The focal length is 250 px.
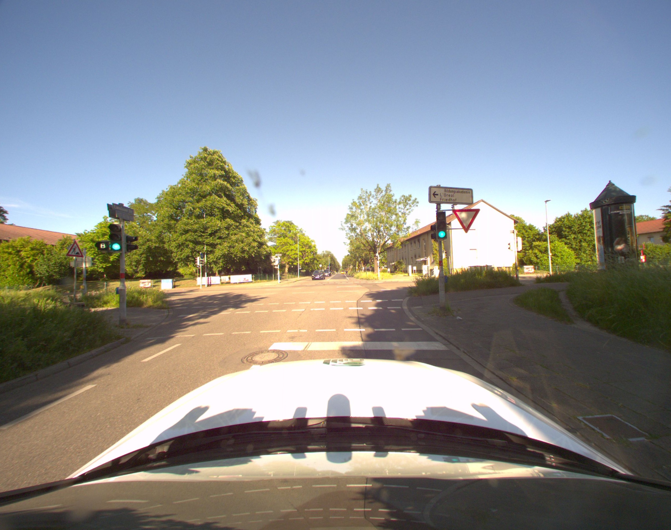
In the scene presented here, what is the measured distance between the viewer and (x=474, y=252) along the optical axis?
34.9 metres

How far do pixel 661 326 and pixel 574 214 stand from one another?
3704 centimetres

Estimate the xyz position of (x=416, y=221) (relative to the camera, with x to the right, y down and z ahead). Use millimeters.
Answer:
(10861, -5934, 35557)

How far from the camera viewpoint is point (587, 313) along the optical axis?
5.77 metres

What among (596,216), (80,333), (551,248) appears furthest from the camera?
(551,248)

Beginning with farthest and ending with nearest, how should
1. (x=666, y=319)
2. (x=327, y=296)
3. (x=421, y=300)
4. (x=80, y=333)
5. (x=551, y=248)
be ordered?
(x=551, y=248) → (x=327, y=296) → (x=421, y=300) → (x=80, y=333) → (x=666, y=319)

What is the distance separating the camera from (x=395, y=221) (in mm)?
32342

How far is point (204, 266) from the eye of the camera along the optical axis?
31.7 metres

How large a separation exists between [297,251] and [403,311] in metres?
42.8

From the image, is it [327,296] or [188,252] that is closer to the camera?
[327,296]

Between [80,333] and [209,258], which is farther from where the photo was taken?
[209,258]

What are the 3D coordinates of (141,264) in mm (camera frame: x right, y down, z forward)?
(-23847, 74, 30098)

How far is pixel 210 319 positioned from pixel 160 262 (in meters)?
25.5

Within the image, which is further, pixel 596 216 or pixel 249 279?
pixel 249 279

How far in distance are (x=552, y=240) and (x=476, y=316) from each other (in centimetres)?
3449

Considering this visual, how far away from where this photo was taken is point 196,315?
9.36 m

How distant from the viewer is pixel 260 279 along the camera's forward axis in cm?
3257

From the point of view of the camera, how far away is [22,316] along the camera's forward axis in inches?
187

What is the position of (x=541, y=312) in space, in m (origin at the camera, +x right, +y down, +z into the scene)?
(5.23, 1.26, 6.52)

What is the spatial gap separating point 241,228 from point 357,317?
25.5 meters

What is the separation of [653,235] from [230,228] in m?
82.8

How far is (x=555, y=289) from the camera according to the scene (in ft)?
31.0

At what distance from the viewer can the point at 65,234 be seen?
48.3 metres
